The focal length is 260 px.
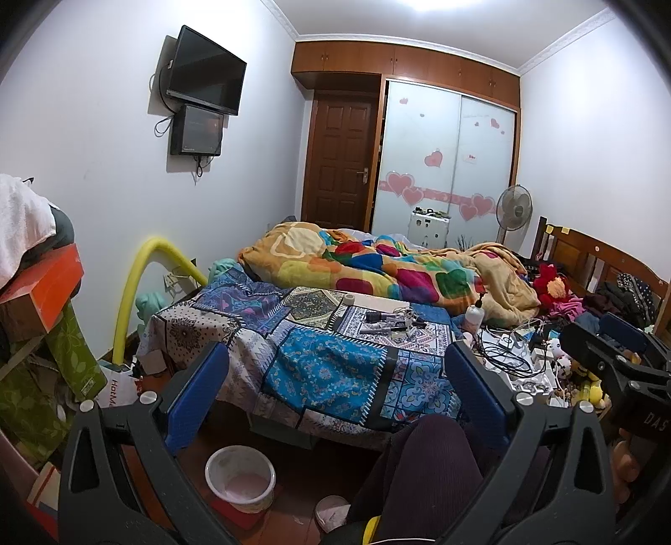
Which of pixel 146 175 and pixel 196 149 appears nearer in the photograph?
pixel 146 175

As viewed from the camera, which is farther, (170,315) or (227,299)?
(227,299)

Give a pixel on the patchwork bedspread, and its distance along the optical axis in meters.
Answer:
(327, 369), 0.581 meters

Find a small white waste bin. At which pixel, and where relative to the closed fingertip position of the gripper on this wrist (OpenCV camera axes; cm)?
(239,478), offset (-29.5, 60.3, 42.5)

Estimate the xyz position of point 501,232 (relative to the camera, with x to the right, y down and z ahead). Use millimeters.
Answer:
(1602, -368, 2103)

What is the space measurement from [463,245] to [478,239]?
190mm

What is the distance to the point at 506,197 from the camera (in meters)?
1.794

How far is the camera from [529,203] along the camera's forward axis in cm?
175.9

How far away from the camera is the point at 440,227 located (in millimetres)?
2127

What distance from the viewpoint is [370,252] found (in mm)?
1097

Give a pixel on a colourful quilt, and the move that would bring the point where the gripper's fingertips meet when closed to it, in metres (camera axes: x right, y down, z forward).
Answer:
(377,269), offset (0.166, -0.041, 0.887)

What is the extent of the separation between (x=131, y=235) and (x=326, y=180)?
2565 mm

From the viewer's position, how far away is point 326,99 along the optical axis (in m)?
2.788

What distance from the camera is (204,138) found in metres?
1.224

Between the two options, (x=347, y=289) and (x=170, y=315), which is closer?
(x=170, y=315)

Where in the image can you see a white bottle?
[474,312]

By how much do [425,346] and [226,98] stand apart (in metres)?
1.733

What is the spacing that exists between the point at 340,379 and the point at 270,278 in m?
0.551

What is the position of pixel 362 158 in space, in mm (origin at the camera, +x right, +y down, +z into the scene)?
(325, -1397, 2969)

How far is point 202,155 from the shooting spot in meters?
1.281

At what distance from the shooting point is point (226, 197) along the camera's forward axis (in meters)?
1.762

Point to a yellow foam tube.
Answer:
(126, 298)
